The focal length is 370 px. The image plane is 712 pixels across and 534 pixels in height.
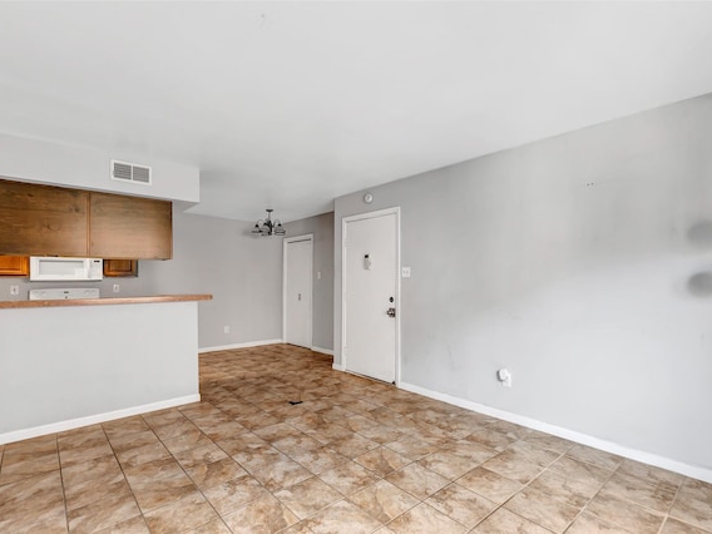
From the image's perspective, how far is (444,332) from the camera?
153 inches

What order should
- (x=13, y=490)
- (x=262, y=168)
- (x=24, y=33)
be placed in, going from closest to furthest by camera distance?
(x=24, y=33) → (x=13, y=490) → (x=262, y=168)

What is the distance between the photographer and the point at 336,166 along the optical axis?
12.6ft

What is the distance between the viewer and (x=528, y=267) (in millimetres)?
3276

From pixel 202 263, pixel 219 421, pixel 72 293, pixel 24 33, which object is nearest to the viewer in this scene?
pixel 24 33

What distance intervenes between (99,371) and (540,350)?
155 inches

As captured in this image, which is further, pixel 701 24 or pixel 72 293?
pixel 72 293

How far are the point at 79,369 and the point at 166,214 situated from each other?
172 cm

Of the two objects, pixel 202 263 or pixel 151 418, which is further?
pixel 202 263

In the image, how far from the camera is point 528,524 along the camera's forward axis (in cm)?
194

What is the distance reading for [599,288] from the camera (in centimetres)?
287

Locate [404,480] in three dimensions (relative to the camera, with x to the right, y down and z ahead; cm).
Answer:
(30, 135, 233)

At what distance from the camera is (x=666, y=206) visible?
2605 mm

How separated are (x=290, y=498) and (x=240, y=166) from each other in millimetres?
3066

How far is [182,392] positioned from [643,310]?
13.6 feet

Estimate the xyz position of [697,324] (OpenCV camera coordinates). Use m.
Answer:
(2.23, 0.37, 2.47)

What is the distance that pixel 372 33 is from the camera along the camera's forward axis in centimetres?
181

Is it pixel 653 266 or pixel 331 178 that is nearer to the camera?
pixel 653 266

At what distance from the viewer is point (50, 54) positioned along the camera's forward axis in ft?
6.24

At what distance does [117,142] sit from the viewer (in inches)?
122

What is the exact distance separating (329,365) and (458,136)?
368 cm

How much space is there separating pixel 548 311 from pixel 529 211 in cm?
88

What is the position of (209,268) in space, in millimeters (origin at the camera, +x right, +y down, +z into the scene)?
(-2616, 32, 6441)
